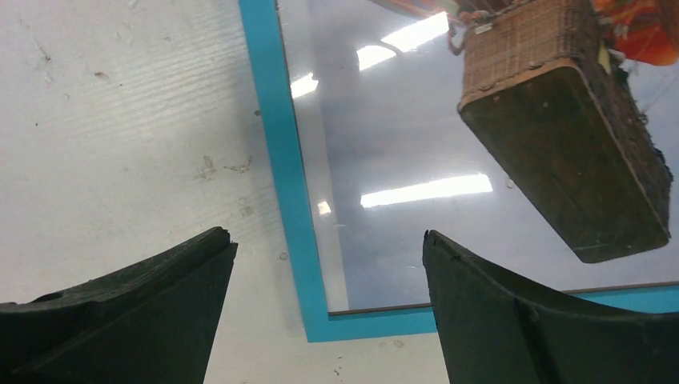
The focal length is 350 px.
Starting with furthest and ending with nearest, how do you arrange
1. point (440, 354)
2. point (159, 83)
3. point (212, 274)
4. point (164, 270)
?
point (440, 354) > point (159, 83) > point (212, 274) > point (164, 270)

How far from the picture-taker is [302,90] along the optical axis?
0.232m

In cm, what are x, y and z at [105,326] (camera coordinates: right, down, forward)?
(-4.7, 2.6, 6.9)

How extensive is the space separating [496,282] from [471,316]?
0.013 meters

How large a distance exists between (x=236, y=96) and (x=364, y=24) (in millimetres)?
97

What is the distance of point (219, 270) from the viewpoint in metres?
0.133

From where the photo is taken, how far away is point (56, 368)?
2.37 inches

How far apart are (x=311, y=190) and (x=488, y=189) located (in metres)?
0.147

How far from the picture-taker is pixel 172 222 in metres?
0.241

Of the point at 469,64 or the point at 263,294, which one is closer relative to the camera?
the point at 469,64

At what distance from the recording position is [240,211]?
0.818ft

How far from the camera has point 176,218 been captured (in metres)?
0.240

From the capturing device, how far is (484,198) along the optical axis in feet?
0.939

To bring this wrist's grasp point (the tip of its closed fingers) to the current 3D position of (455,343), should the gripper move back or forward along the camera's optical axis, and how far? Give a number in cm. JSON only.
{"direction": "back", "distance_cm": 4.3}

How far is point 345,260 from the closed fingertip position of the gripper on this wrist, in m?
0.136

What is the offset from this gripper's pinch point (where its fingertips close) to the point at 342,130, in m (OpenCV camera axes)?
(0.008, -0.064, 0.098)

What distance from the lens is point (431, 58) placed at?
0.241 meters

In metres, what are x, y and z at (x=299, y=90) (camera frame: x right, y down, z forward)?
(-0.025, -0.071, 0.232)

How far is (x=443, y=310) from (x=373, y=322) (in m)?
0.192

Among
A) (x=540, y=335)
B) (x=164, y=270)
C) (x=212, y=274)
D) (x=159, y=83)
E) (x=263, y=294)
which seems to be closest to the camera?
(x=540, y=335)

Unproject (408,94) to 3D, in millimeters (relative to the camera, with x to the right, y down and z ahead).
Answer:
(51, -73, 248)

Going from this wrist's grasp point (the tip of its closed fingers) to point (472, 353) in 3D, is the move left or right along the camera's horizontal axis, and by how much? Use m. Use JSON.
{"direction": "right", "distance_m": 0.042}

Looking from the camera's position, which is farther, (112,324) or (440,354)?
(440,354)

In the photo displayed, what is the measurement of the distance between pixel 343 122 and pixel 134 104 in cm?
13.4

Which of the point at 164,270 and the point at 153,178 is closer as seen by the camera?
the point at 164,270

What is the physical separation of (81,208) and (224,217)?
0.090 m

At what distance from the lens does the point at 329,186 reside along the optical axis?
25.8 centimetres
